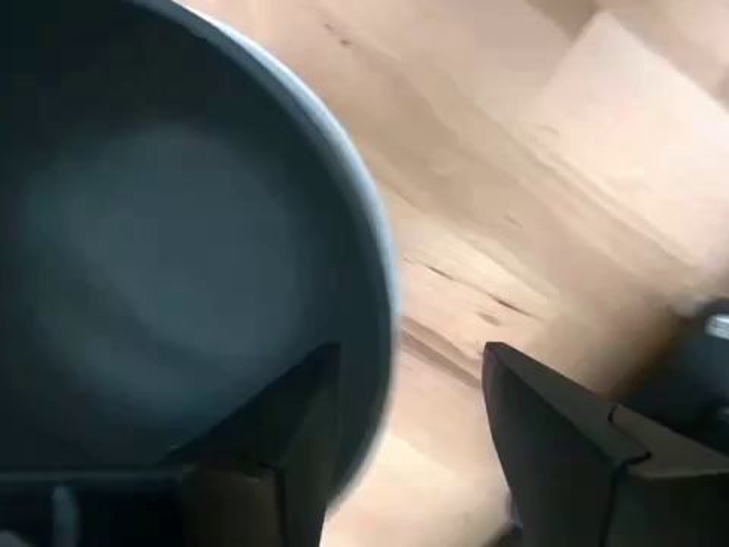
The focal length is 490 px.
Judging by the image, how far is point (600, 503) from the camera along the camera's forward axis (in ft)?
0.209

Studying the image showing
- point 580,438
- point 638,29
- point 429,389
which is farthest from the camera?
point 429,389

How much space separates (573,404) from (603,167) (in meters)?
0.140

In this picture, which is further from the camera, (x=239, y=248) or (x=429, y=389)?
(x=429, y=389)

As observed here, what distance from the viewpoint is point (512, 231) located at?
7.79 inches

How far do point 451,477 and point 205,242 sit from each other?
0.162 meters

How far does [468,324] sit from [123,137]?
0.149 meters

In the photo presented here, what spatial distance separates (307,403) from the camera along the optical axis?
7.5cm

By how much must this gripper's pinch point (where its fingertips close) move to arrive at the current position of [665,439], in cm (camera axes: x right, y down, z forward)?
(2.7, 0.3, -4.5)

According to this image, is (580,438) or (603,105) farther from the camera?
(603,105)

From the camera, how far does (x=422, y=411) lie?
230mm

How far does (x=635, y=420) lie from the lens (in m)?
0.071

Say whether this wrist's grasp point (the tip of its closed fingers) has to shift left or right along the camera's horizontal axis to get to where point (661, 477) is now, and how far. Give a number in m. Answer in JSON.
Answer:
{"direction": "right", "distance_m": 0.020}

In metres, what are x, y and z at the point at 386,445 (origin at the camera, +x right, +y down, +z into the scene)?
(0.011, 0.084, 0.239)

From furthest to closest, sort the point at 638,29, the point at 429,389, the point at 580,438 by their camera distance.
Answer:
the point at 429,389 → the point at 638,29 → the point at 580,438

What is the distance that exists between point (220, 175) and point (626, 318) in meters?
0.171

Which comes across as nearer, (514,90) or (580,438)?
(580,438)

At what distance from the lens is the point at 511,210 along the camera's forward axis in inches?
7.69

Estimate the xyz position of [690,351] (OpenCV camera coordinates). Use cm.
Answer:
(12.1, 2.9, 17.9)

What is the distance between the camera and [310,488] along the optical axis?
0.246 feet

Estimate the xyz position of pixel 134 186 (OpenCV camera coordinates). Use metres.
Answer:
(-0.080, -0.030, 0.172)

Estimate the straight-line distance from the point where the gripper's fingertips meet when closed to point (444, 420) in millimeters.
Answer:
134

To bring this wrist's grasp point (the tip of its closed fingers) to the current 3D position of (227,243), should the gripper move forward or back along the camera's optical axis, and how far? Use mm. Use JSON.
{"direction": "forward", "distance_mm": 68}

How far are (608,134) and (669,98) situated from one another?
24 millimetres

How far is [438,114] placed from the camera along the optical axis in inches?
7.34

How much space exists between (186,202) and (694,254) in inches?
7.73

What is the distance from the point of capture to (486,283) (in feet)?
0.675
